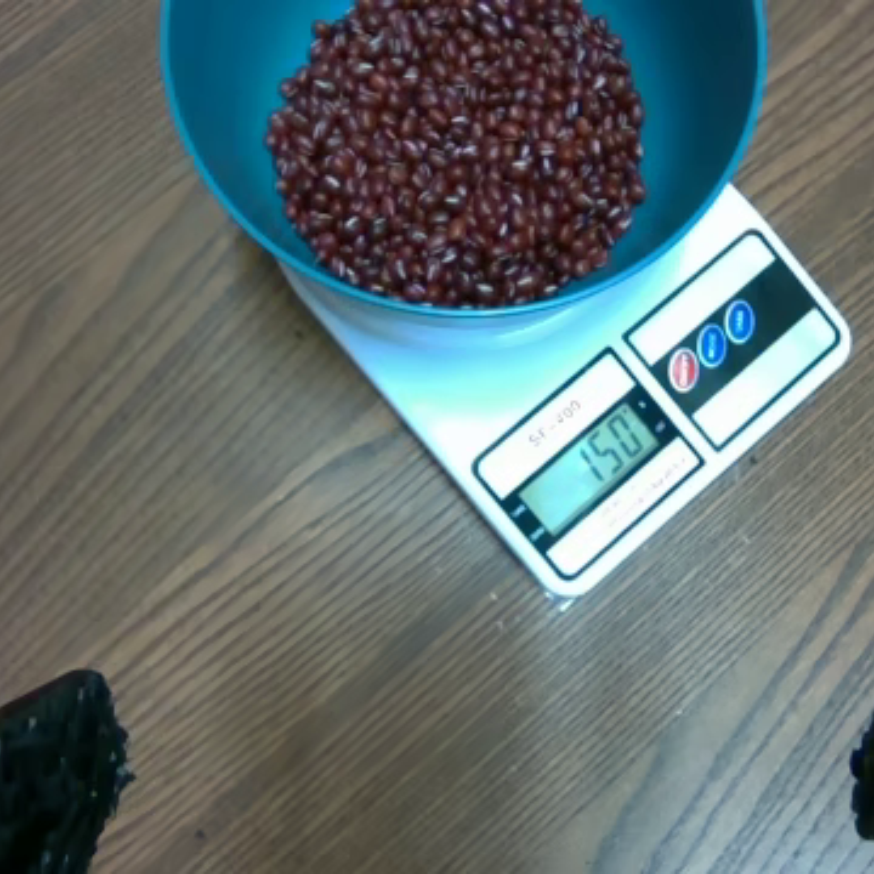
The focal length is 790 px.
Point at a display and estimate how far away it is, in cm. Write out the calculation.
Location: (593, 464)
Edges: (536, 513), (644, 423)
Size in pixels = √((644 − 536)² + (513 − 423)²) = 141 px
Physical size ≈ 5.1 cm
Depth = focal length × physical size ÷ size in pixels = 790 × 5.1 ÷ 141 = 28.6 cm
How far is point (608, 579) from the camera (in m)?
0.296
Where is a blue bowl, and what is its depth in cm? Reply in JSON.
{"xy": [231, 40], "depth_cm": 24.1}
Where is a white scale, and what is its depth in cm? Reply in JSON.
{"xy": [583, 409], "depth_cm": 28.5}
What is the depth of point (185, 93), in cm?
21.6
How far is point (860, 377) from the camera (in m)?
0.313
